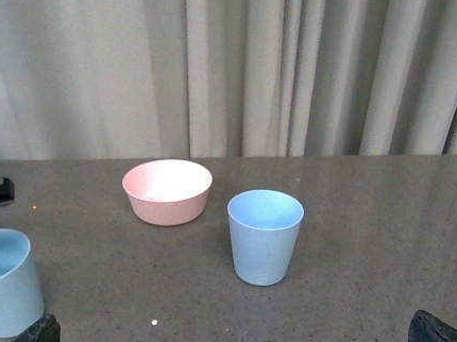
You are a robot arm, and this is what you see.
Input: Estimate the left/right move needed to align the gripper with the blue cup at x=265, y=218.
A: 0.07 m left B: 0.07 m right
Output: B
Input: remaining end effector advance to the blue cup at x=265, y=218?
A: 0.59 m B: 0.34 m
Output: B
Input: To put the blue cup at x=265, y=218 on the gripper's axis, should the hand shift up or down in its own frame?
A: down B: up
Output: A
